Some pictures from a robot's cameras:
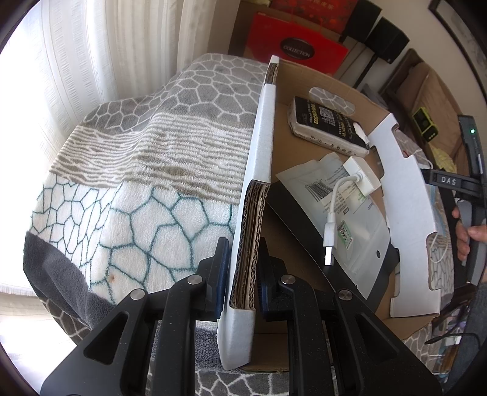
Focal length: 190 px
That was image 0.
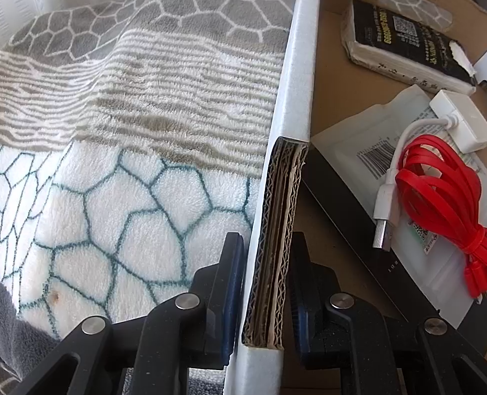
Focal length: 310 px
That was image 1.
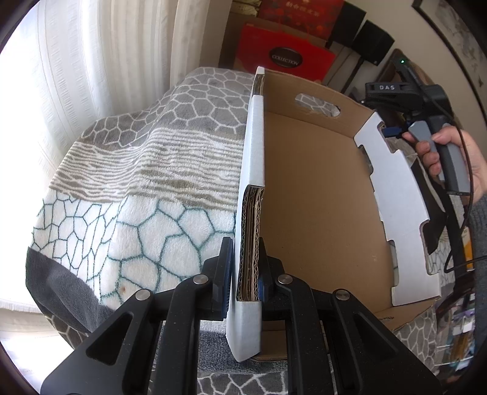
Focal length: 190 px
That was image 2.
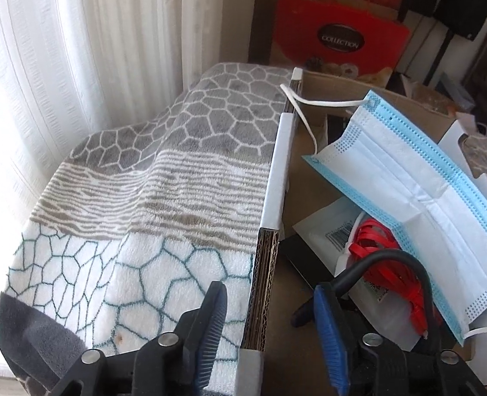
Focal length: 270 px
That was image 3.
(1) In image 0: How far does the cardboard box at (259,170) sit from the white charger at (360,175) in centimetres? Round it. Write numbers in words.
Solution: Twelve centimetres
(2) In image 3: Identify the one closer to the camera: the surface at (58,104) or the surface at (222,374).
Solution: The surface at (222,374)
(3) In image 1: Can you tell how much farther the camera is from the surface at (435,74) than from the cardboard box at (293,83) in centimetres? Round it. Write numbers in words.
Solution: Seven centimetres
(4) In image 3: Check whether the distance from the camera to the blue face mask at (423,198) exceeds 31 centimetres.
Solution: Nope
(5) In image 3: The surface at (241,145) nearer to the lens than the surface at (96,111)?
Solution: Yep
